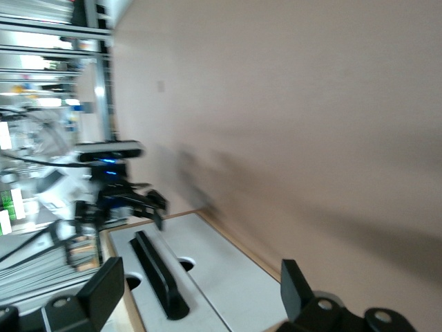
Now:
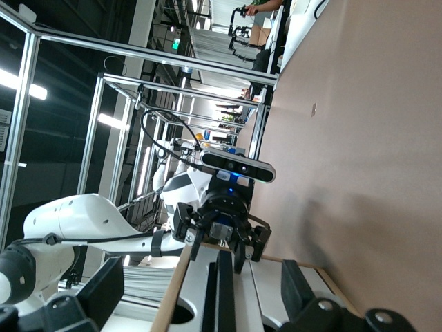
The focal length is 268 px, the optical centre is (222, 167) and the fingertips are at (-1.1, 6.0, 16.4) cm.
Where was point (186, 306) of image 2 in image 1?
[131, 276]
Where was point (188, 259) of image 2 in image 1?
[111, 246]
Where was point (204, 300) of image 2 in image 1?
[142, 267]
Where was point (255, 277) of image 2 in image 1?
[162, 236]
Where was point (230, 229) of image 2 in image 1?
[130, 208]
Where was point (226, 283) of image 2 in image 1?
[153, 251]
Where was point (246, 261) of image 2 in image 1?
[148, 227]
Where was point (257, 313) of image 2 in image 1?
[173, 258]
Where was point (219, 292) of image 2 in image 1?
[153, 259]
